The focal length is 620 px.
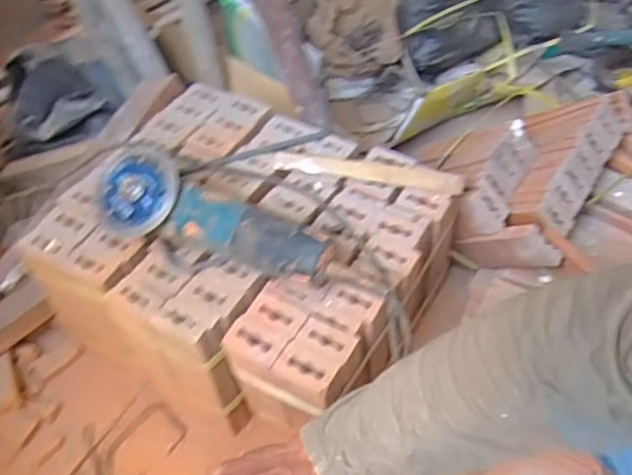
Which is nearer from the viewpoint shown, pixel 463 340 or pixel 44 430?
pixel 463 340

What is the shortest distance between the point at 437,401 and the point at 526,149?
56.6cm

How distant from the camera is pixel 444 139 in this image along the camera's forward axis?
1.055 meters

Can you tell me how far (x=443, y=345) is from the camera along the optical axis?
1.410 ft

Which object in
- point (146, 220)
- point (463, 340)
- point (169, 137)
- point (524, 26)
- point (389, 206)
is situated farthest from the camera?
point (524, 26)

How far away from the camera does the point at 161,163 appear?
2.255 feet

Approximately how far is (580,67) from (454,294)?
2.052 feet

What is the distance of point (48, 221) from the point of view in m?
0.776

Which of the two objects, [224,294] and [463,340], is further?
[224,294]

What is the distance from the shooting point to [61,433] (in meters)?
0.833

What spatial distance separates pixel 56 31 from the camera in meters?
1.456

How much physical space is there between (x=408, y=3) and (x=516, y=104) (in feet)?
0.957

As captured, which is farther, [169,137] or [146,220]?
[169,137]

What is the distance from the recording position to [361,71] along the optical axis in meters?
1.227

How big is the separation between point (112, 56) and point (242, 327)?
0.590 m

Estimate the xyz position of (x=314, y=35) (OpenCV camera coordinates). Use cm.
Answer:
(0.1, -40.3, 126.9)

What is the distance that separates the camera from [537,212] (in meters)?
0.792

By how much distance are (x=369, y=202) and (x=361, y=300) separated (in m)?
0.154

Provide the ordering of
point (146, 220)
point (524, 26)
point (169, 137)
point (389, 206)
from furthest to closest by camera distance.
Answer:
point (524, 26)
point (169, 137)
point (389, 206)
point (146, 220)

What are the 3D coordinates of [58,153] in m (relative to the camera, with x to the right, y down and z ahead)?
(-0.404, -0.130, 1.039)

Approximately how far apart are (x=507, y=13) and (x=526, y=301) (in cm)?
94.2

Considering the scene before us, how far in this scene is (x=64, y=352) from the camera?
0.916 m

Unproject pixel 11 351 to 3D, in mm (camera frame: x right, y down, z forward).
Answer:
(-419, 160, 901)
